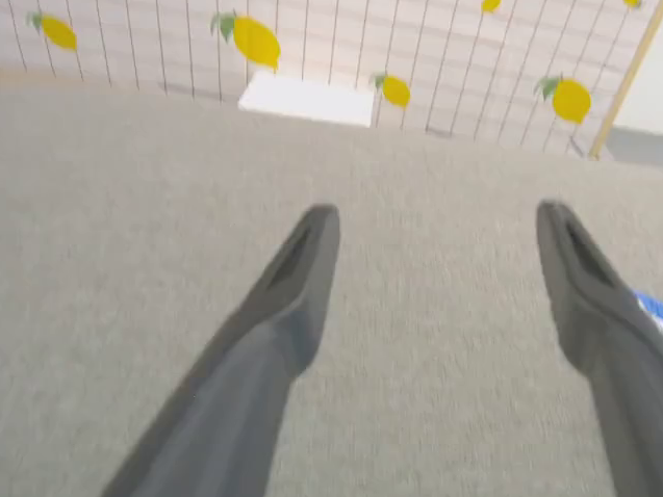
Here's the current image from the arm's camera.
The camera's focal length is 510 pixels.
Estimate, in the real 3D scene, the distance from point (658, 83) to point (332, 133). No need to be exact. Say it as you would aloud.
ninety-six centimetres
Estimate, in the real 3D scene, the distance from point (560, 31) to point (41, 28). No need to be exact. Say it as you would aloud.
ninety centimetres
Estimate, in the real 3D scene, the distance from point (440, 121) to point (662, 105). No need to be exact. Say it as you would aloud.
fifty-seven centimetres
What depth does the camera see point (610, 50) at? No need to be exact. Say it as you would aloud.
eighty centimetres
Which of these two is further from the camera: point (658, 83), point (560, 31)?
point (658, 83)
